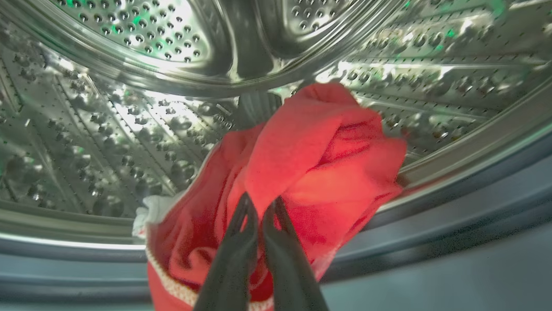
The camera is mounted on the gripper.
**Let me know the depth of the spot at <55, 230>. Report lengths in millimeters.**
154mm.

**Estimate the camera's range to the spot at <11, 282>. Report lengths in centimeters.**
12.7cm.

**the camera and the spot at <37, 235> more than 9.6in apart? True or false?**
False.

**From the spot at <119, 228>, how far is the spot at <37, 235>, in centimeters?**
4.7cm.

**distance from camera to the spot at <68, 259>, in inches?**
5.8in.

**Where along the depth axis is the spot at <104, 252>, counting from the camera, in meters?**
0.155m.

